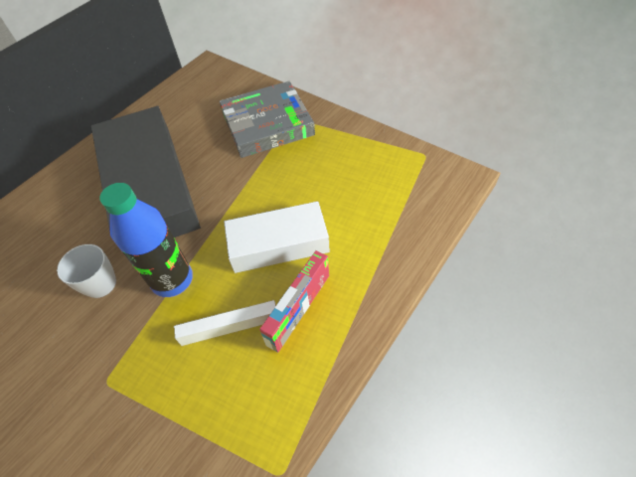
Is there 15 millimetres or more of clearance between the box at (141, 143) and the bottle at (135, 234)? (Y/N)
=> Y.
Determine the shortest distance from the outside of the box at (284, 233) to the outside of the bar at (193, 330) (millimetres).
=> 61
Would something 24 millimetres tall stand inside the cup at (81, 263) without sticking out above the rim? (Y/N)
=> Y.
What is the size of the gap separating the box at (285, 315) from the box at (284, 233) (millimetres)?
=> 23
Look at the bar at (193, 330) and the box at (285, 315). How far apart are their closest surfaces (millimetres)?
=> 5
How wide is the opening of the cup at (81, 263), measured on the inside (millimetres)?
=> 52
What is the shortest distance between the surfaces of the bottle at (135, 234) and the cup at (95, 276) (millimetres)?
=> 36
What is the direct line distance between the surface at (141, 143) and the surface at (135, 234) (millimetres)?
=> 244
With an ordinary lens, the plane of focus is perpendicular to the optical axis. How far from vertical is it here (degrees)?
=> 55
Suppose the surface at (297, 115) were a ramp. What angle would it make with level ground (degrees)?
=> 0
